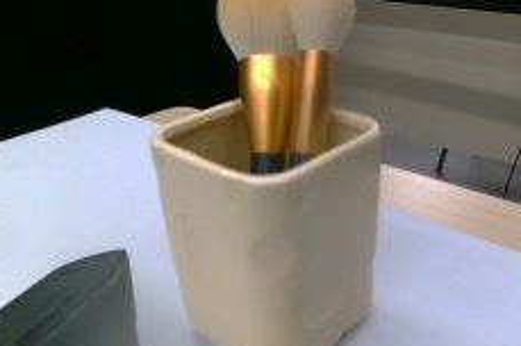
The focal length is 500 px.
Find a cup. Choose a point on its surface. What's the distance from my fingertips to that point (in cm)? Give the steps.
Where the fingertips would meet: pixel (368, 262), depth ≈ 11.2 cm
Cup: pixel (271, 231), depth ≈ 18.6 cm
Forward = object depth − fingertip depth = 18.6 − 11.2 = 7.4 cm
Right of the fingertips ≈ -3.0 cm
Down from the fingertips ≈ -0.7 cm
Total distance = √(forward² + right² + down²) = √(7.4² + (-3.0)² + (-0.7)²) = 8.0 cm
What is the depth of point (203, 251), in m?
0.212
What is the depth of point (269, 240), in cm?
18.8
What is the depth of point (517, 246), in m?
0.367
